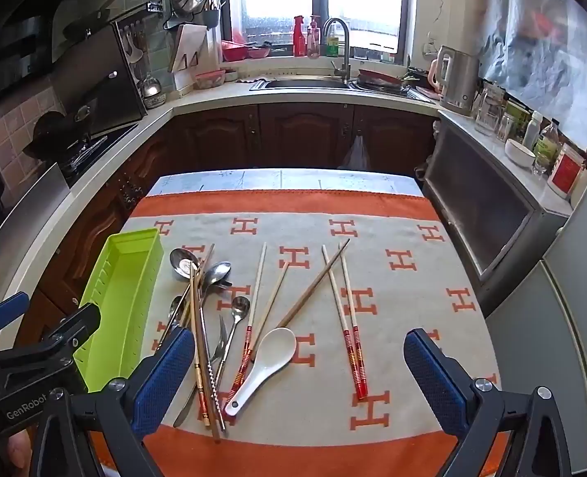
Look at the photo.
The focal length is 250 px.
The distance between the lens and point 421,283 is 0.355 m.
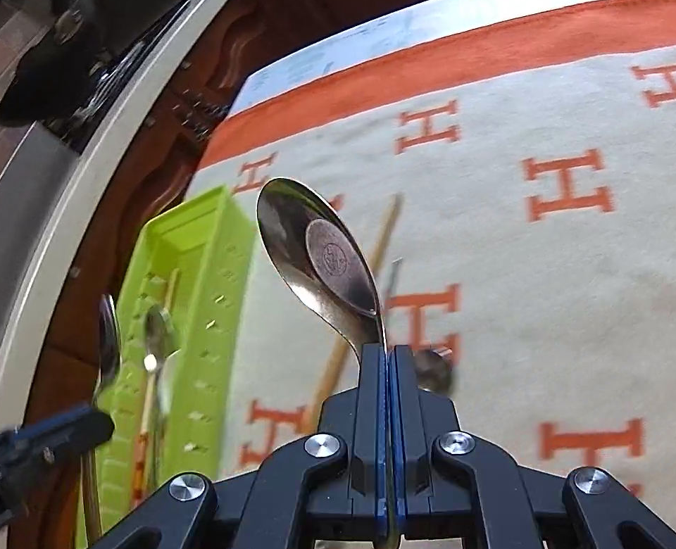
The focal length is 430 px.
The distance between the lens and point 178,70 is 0.598 m.
